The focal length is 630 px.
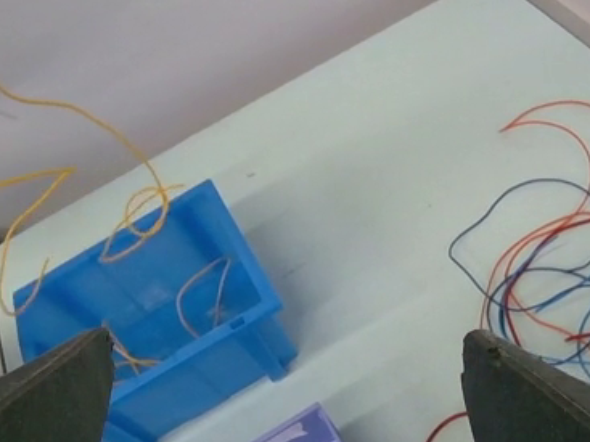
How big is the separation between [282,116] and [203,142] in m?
0.10

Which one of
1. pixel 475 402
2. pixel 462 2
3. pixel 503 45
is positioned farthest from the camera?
pixel 462 2

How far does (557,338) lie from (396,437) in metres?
0.15

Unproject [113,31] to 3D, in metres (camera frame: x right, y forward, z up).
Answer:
(-0.194, 0.686, 0.202)

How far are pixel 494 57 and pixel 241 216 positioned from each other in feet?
1.07

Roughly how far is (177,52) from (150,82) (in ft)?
0.16

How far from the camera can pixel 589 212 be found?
22.18 inches

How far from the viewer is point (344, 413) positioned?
0.52m

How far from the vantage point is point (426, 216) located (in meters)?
0.61

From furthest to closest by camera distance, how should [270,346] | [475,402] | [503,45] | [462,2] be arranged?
[462,2] > [503,45] > [270,346] > [475,402]

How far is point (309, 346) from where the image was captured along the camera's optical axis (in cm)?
56.3

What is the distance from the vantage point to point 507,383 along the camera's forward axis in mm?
117

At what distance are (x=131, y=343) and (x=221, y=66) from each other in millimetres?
350

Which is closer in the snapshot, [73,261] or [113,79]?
[73,261]

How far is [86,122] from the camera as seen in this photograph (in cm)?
74.7

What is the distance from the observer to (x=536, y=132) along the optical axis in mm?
631

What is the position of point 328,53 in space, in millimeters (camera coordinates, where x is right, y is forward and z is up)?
(43, 820, 212)

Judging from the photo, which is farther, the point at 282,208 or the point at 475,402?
the point at 282,208

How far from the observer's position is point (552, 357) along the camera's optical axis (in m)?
0.50

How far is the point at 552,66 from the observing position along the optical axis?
675mm

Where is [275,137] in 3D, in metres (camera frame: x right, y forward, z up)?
(-0.022, 0.726, 0.094)

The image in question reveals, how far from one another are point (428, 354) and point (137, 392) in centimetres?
24.2

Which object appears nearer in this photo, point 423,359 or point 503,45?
point 423,359
